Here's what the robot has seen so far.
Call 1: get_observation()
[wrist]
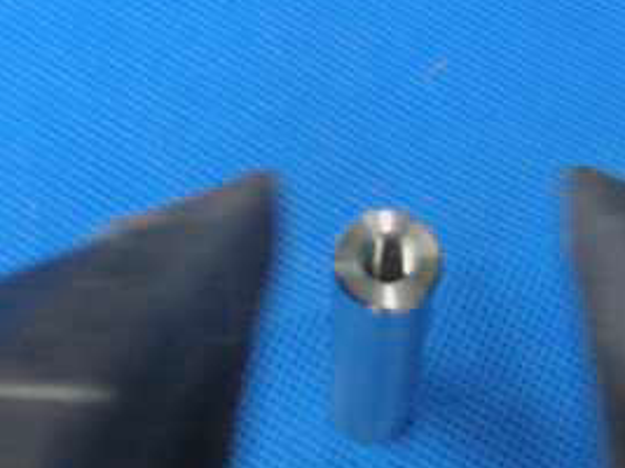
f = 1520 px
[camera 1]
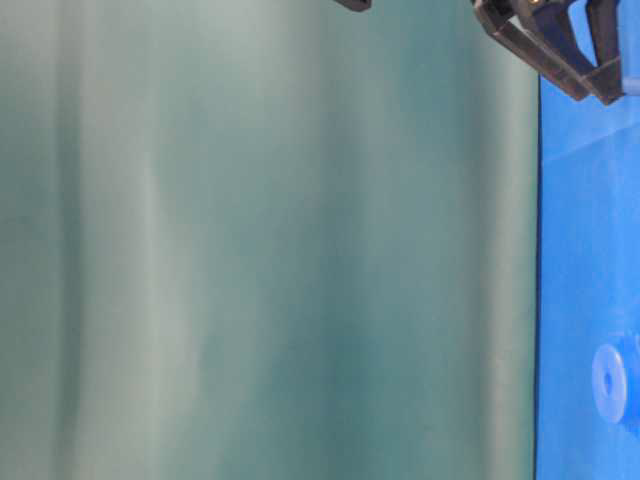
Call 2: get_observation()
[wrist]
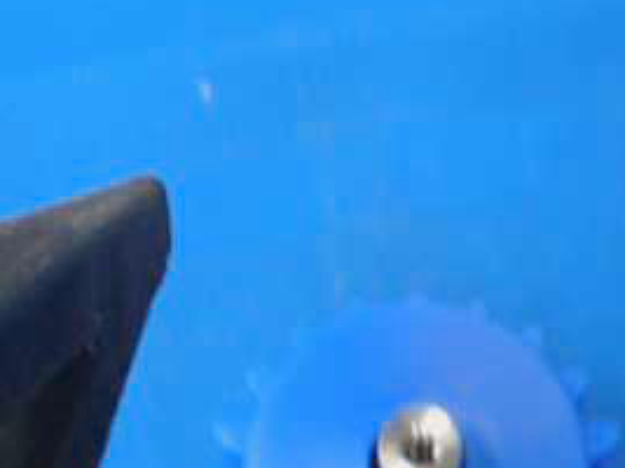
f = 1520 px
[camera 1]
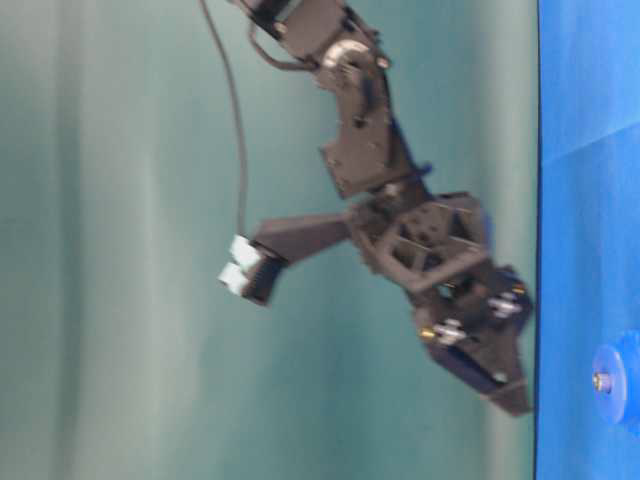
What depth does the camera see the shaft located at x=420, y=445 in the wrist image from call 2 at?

8.1 in

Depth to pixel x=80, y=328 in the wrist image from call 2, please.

5.2 in

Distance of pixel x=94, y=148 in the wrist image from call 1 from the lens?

8.5 in

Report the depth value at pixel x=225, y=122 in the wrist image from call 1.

8.5 in

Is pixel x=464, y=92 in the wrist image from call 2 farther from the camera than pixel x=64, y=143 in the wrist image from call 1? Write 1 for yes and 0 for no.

1

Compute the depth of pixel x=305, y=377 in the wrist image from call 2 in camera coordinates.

8.5 in

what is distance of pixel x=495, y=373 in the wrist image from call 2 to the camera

8.3 in

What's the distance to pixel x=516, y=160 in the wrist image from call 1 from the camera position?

8.4 in

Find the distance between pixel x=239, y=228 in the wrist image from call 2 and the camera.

10.8 in

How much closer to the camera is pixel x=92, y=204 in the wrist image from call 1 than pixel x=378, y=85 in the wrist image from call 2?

2.9 in

